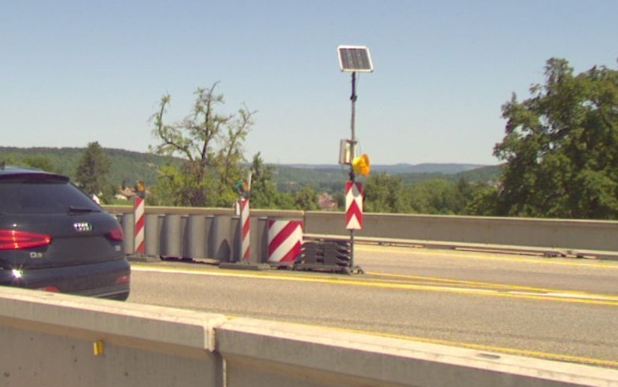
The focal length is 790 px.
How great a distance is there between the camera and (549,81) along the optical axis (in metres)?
53.8

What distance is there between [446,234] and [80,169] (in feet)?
49.0

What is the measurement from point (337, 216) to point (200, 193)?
35.3 meters

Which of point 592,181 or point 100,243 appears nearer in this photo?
point 100,243

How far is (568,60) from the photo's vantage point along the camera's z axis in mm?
53549

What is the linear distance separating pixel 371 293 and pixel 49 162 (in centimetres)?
541

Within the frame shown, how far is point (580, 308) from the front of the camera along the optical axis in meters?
9.86

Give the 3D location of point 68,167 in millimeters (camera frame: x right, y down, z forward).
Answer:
(-2029, -207, 6480)

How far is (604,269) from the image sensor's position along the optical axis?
52.6ft

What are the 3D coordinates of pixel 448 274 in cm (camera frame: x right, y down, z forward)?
(222, 128, 1380)

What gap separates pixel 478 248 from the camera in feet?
65.1

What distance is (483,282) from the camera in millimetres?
12204

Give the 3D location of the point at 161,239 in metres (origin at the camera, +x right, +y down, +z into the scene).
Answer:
(-1.24, 0.38, 6.59)

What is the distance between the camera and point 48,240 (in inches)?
219

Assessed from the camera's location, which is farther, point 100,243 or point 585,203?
point 585,203

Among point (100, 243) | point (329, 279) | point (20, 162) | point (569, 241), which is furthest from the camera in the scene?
point (569, 241)

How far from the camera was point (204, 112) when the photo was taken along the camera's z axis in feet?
182

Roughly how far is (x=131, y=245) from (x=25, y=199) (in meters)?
0.92

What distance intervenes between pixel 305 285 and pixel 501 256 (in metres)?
8.23

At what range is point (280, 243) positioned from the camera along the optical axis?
44.2 feet

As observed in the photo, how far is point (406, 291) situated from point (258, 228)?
3.55m

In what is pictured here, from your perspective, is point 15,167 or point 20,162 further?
point 20,162

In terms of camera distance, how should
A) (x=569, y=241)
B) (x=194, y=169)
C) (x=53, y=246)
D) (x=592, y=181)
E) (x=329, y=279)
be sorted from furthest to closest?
(x=194, y=169)
(x=592, y=181)
(x=569, y=241)
(x=329, y=279)
(x=53, y=246)
